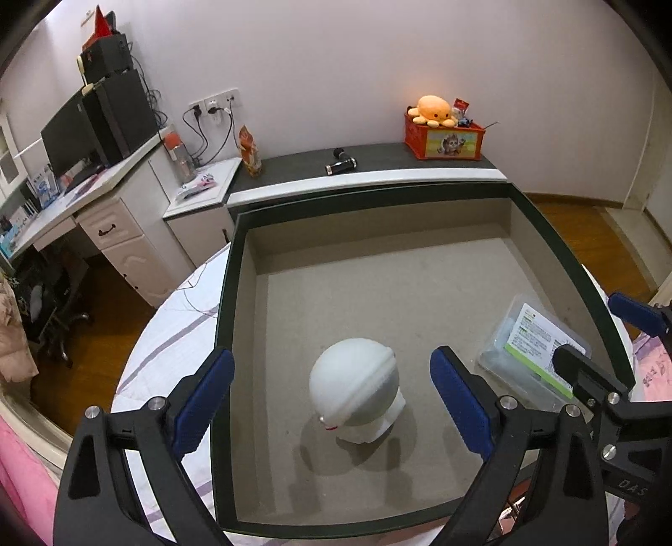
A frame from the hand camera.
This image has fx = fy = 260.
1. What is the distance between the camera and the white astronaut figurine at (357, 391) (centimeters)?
The distance from the camera to the white astronaut figurine at (357, 391) is 10.4 centimeters.
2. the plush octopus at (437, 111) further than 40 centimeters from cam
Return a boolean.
True
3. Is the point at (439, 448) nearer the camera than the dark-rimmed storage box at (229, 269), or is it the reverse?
Of the two, the point at (439, 448) and the dark-rimmed storage box at (229, 269), the one nearest the camera is the point at (439, 448).
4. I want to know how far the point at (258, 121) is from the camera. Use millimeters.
The point at (258, 121) has a depth from the camera of 990 millimeters.
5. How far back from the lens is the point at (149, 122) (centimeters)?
Along the camera's viewing axis, the point at (149, 122) is 78.6 centimeters out.
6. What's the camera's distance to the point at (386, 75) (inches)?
The z-distance from the camera to the point at (386, 75) is 33.7 inches.
